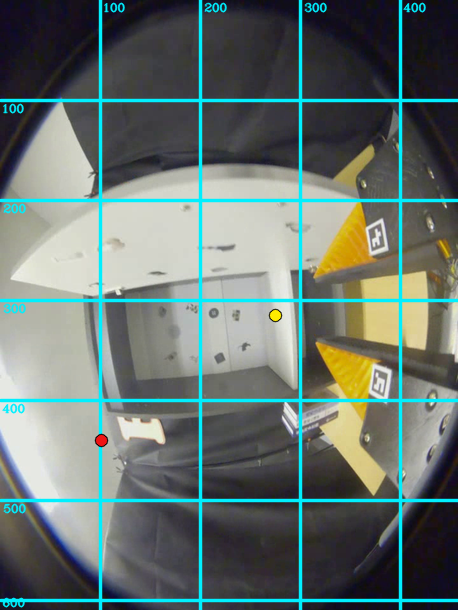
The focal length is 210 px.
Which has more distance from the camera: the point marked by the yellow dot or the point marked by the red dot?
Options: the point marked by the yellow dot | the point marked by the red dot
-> the point marked by the red dot
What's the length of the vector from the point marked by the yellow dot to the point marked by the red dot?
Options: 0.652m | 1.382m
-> 1.382m
